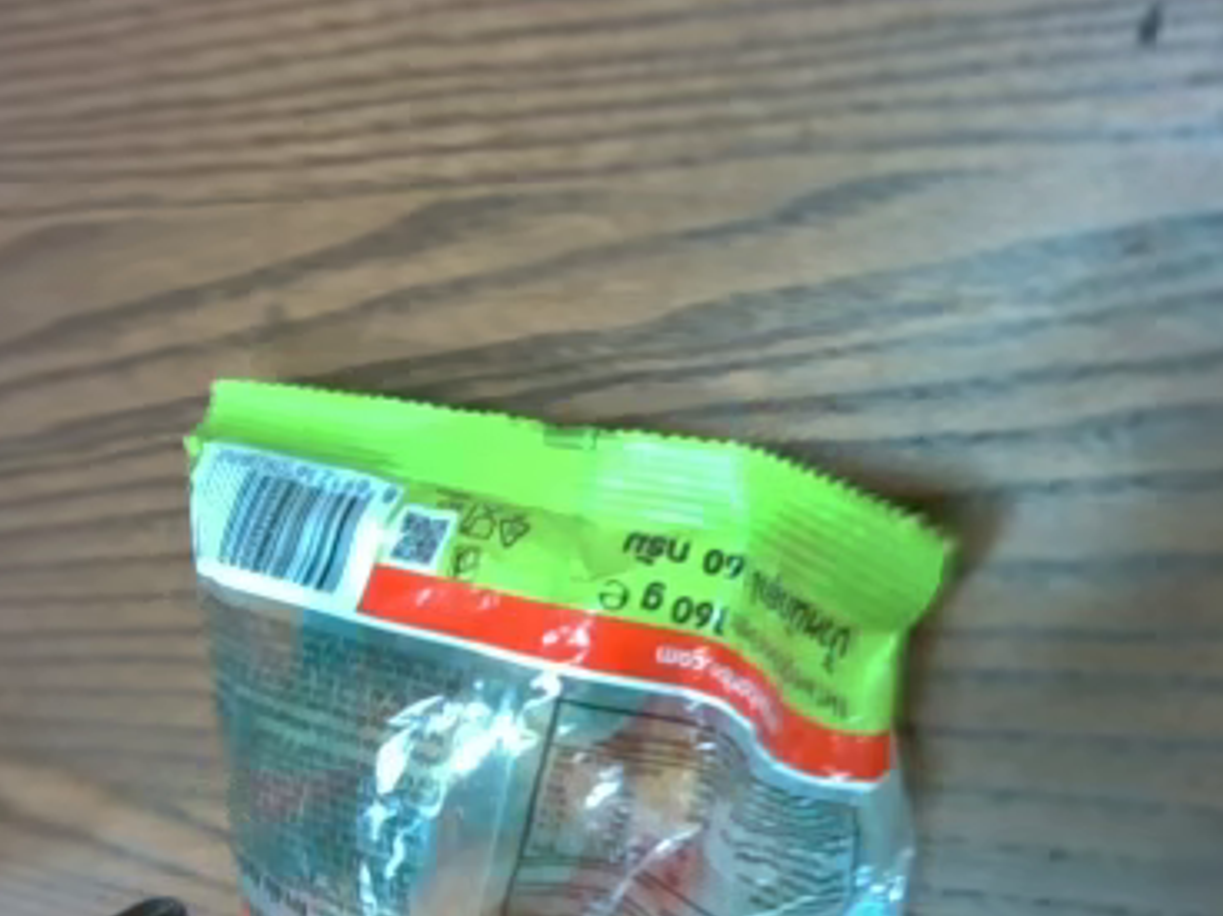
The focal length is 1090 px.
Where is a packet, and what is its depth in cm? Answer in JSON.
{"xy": [554, 621], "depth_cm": 15.8}
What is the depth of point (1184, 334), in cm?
14.5
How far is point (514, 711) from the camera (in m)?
0.160
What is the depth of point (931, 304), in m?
0.157
